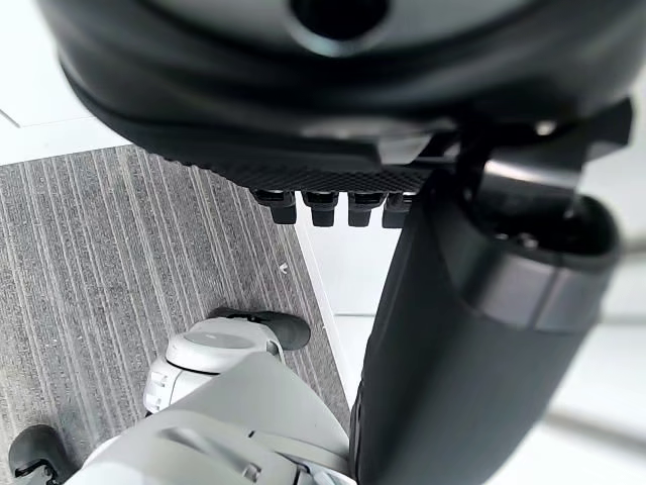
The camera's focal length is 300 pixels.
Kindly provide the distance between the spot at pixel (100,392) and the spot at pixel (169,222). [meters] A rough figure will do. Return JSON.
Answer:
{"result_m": 0.32}
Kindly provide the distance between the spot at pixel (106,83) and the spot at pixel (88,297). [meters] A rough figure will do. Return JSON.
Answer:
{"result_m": 0.64}
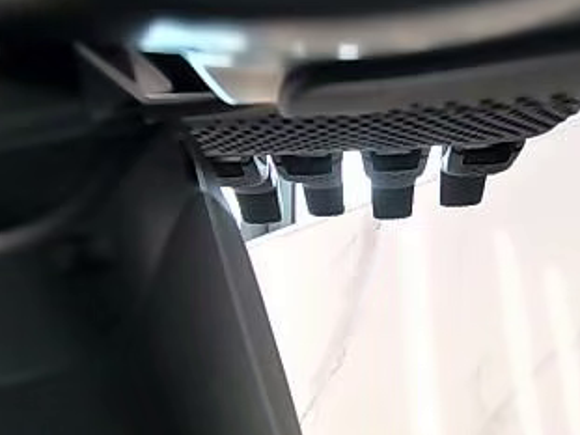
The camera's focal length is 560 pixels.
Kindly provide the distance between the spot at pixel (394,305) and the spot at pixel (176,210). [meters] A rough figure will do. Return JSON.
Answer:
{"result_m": 1.01}
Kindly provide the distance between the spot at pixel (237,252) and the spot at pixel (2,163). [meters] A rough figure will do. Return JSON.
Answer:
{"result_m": 0.03}
